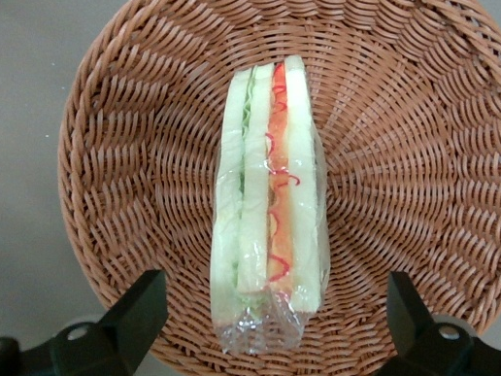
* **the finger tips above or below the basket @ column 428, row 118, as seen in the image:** below
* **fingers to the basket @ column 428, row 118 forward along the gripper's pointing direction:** 101 mm
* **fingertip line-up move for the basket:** right: 94 mm and up: 62 mm
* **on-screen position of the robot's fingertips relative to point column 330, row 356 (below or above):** above
